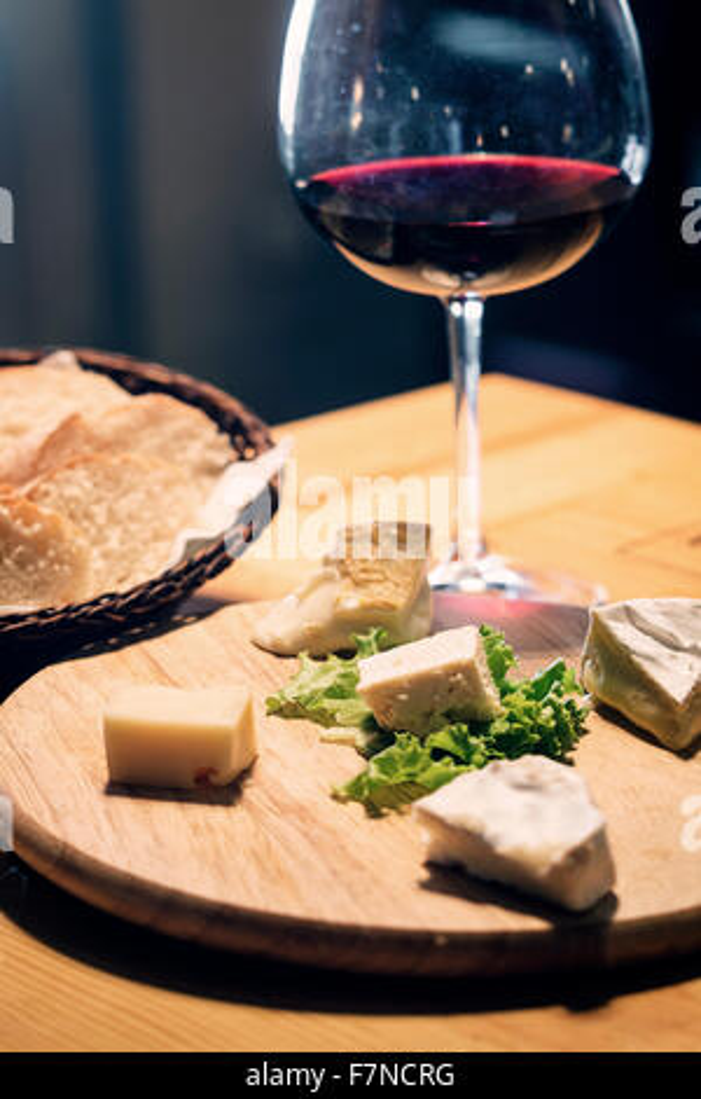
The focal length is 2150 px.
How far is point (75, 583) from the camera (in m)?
0.697
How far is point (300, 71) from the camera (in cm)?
70.2
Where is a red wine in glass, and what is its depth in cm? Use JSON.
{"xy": [466, 218], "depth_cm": 67.7}
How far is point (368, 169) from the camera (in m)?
0.694
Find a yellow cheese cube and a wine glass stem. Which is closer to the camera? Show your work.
Yellow cheese cube: pixel (178, 735), depth ≈ 59.0 cm
Wine glass stem: pixel (466, 422), depth ≈ 72.8 cm
Comparison: 59.0 < 72.8
Answer: yellow cheese cube
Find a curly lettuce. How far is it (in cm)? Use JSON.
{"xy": [447, 747], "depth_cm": 59.6}
